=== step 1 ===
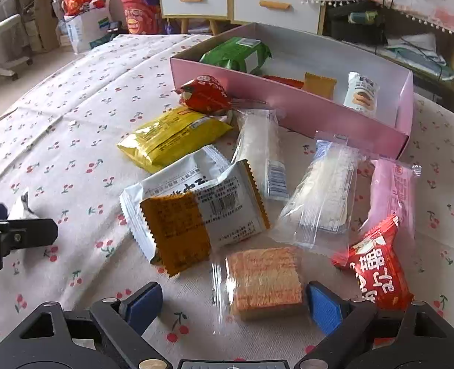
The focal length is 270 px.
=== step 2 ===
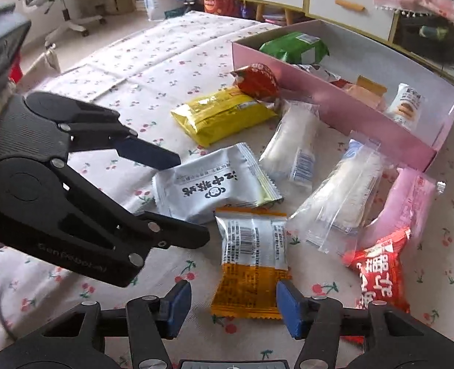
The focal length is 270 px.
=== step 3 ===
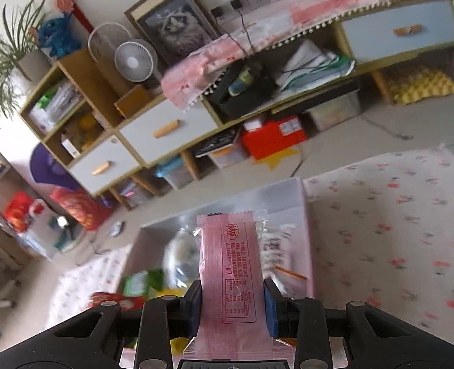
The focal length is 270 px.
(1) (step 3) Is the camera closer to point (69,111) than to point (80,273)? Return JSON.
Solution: {"answer": false}
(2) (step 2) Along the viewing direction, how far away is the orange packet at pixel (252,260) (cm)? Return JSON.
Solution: {"answer_cm": 16.0}
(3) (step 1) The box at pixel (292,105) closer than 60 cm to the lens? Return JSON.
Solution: {"answer": true}
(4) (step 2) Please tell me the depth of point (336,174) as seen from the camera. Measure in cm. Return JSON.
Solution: {"answer_cm": 20.1}
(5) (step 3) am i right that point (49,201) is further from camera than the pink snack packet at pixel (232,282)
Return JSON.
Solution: {"answer": true}
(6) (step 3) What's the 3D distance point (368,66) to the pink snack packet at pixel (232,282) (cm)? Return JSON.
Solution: {"answer_cm": 93.6}
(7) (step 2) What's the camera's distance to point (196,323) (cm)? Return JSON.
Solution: {"answer_cm": 14.9}
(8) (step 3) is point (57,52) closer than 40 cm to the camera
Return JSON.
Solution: {"answer": false}
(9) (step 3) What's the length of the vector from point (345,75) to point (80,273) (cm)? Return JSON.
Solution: {"answer_cm": 92.6}
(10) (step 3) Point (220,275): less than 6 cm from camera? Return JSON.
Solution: {"answer": false}
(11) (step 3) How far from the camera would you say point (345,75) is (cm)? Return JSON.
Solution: {"answer_cm": 78.7}
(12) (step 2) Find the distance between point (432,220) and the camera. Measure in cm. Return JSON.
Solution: {"answer_cm": 18.7}
